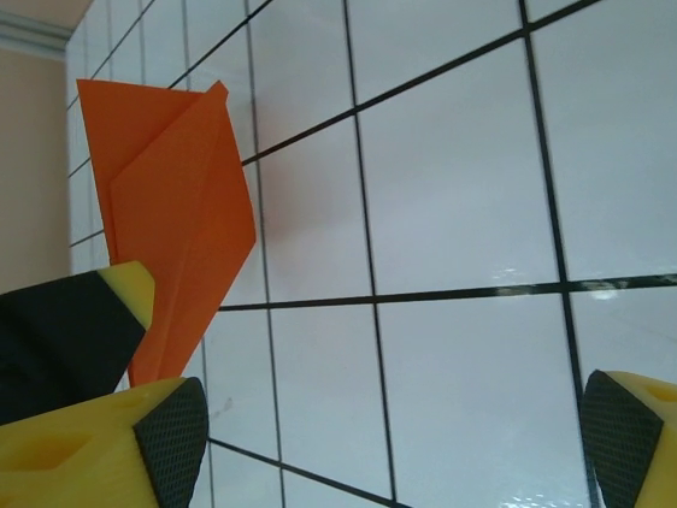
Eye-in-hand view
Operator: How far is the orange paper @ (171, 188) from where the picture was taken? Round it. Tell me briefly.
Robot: The camera is 10 in from the orange paper.
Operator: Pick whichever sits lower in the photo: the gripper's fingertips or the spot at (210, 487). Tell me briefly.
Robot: In the photo, the spot at (210, 487) appears lower than the gripper's fingertips.
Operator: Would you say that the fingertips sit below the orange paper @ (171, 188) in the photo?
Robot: Yes.
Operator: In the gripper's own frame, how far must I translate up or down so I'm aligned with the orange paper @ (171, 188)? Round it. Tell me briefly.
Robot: Shift 1 in down.
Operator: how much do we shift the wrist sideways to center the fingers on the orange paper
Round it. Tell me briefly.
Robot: 5 in to the left, approximately.
